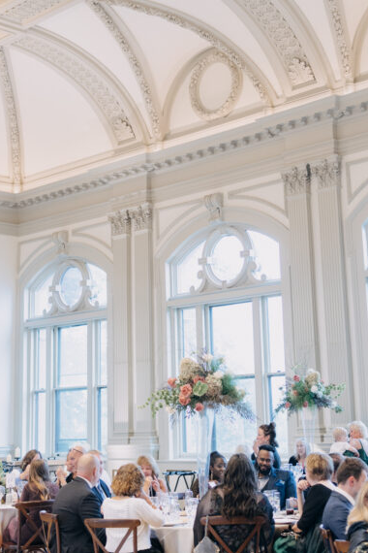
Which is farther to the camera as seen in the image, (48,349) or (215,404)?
(48,349)

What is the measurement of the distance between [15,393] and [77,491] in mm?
8205

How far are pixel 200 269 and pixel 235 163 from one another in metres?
1.58

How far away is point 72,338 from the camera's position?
15116 mm

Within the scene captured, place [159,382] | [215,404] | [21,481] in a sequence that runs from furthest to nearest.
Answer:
1. [159,382]
2. [21,481]
3. [215,404]

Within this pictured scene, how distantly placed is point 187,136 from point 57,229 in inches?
123

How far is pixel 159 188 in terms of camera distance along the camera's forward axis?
44.5 feet

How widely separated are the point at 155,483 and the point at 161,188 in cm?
577

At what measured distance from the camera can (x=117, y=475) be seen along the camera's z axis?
7177 mm

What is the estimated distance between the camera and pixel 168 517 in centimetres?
768

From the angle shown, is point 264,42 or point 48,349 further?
point 48,349

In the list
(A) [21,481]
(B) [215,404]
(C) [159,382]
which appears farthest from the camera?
(C) [159,382]

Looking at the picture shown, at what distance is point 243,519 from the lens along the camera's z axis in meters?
6.58

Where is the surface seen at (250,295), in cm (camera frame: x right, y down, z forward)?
(88, 25, 1237)

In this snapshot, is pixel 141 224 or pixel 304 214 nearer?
pixel 304 214

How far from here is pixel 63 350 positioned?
15.3 m

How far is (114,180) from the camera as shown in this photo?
14013 mm

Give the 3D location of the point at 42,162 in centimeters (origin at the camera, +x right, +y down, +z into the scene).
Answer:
(-235, -189, 1544)

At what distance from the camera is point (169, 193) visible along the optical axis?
1339 cm

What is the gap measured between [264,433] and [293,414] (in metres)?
2.17

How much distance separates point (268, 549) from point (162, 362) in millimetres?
6505

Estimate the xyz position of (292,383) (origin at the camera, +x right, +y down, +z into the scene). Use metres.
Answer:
(1.25, 1.22, 10.72)

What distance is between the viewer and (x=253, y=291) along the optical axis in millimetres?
12307
